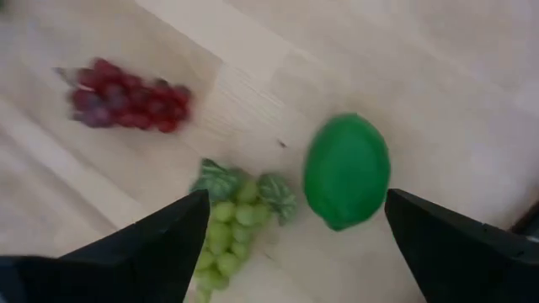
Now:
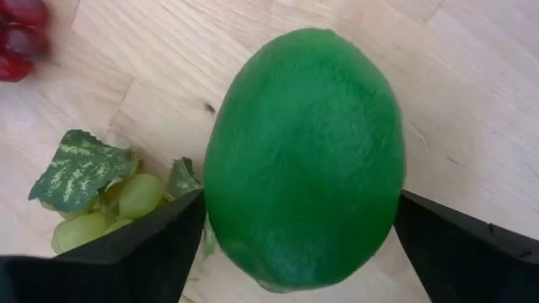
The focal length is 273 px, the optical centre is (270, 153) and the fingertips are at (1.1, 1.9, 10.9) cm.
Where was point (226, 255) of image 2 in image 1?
[314, 211]
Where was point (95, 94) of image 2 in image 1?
[213, 137]
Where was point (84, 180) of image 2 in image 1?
[225, 183]
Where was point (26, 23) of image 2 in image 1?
[181, 102]
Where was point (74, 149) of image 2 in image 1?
[211, 168]
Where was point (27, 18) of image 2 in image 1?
[181, 100]
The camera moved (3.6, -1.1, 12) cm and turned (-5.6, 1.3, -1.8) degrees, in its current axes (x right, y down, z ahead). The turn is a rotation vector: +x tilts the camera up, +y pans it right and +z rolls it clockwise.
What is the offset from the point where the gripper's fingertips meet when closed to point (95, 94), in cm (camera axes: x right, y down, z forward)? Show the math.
Match in image 1: (213, 137)
Lens distortion: small
Corrected for the turn = (213, 137) rotated by (5.6, -1.3, 1.8) degrees = (207, 108)
Parallax in x = 207 - 95 = 112 px
Pixels from centre = 207 - 270 = -63 px
Depth = (focal length * move right - pixels from centre * move ahead) / parallax = (273 * 3.6 - (-63) * 12) / 112 = (982.8 - (-756)) / 112 = 1738.8 / 112 = 15.5 cm
Right of the camera = (x - centre x) * depth / focal length = (95 - 270) * 15.5 / 273 = -9.9 cm
Down from the camera = (y - centre y) * depth / focal length = (94 - 153) * 15.5 / 273 = -3.3 cm
Offset = (right, down, depth) - fingertips = (-9.9, -3.3, 15.5) - (1.1, 1.9, 10.9) = (-11.0, -5.2, 4.6) cm
Would closing now pinch that exact spot? no
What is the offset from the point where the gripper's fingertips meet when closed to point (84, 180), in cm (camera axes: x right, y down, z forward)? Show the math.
Match in image 1: (225, 183)
Lens distortion: small
Corrected for the turn = (225, 183) rotated by (5.6, -1.3, 1.8) degrees = (218, 155)
Parallax in x = 218 - 84 = 134 px
Pixels from centre = 218 - 270 = -52 px
Depth = (focal length * move right - pixels from centre * move ahead) / parallax = (273 * 3.6 - (-52) * 12) / 134 = (982.8 - (-624)) / 134 = 1606.8 / 134 = 12.0 cm
Right of the camera = (x - centre x) * depth / focal length = (84 - 270) * 12.0 / 273 = -8.2 cm
Down from the camera = (y - centre y) * depth / focal length = (180 - 153) * 12.0 / 273 = 1.2 cm
Offset = (right, down, depth) - fingertips = (-8.2, 1.2, 12.0) - (1.1, 1.9, 10.9) = (-9.3, -0.7, 1.1) cm
Would closing now pinch that exact spot? no
